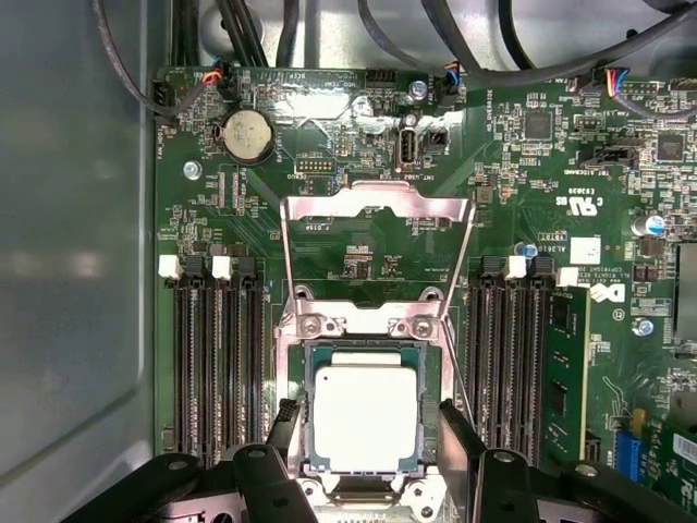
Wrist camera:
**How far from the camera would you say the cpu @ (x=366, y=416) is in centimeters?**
18.0 cm

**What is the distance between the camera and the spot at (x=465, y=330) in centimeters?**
18.7 cm

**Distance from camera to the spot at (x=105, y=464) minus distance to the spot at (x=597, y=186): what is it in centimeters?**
-3.3 cm

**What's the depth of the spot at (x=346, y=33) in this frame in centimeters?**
19.7 cm

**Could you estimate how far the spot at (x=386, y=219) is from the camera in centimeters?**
18.6 cm

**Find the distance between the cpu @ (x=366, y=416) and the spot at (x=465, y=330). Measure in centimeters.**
5.6 cm

